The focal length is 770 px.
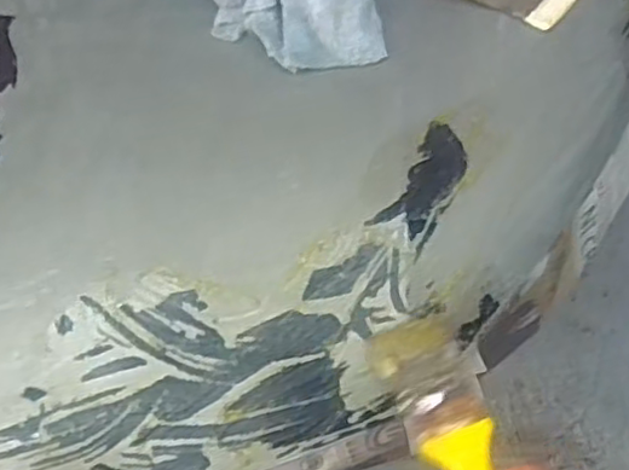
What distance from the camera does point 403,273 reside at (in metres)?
0.534

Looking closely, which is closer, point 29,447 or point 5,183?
point 29,447

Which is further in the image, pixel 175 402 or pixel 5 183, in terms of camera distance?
pixel 5 183

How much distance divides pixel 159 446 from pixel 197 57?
0.968ft

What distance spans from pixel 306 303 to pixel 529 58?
27.4 cm

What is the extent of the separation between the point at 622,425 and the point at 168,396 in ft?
3.636

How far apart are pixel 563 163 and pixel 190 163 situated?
0.913 feet

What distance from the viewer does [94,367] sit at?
1.708ft

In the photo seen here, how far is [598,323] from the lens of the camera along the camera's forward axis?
4.842ft

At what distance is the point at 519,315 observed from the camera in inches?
23.86

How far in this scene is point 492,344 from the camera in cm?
58.7

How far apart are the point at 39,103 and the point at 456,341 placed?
0.362m

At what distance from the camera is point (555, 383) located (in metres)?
1.462

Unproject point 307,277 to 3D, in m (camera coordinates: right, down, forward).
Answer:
(-0.003, 0.029, 0.532)

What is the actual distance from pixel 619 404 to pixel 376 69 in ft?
3.430

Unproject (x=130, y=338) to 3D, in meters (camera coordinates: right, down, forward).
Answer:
(-0.118, 0.068, 0.525)

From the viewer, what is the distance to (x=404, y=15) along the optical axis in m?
0.629

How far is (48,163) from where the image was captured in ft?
1.928

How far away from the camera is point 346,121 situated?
22.57 inches

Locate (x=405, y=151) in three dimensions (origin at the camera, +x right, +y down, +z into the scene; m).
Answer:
(0.068, -0.062, 0.566)

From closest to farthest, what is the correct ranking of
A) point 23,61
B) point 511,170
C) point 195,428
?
point 195,428 → point 511,170 → point 23,61

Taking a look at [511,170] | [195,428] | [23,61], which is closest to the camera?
[195,428]

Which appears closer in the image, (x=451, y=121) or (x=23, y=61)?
(x=451, y=121)
